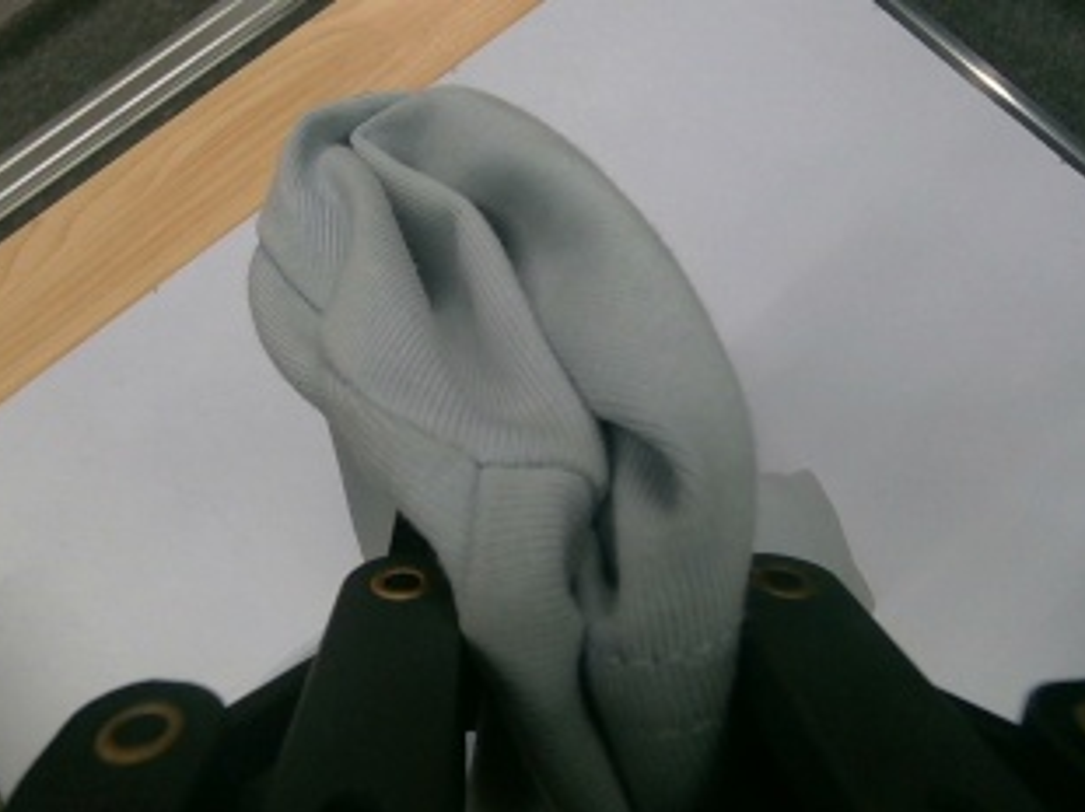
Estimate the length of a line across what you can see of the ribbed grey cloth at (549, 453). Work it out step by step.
Real size ≈ 3.5 cm
Edge pixels: (407, 515), (731, 375)
Apparent size = √((731 - 407)² + (515 - 375)²) = 353 px
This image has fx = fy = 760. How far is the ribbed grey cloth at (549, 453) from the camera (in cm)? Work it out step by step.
Depth = focal length · real size / apparent size = 760 · 3.5 / 353 = 7.5 cm
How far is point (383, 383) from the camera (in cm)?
7.6
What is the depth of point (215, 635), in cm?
35.0
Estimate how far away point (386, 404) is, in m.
0.076
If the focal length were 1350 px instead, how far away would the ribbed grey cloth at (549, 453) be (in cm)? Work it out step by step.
Depth = focal length · real size / apparent size = 1350 · 3.5 / 353 = 13.4 cm
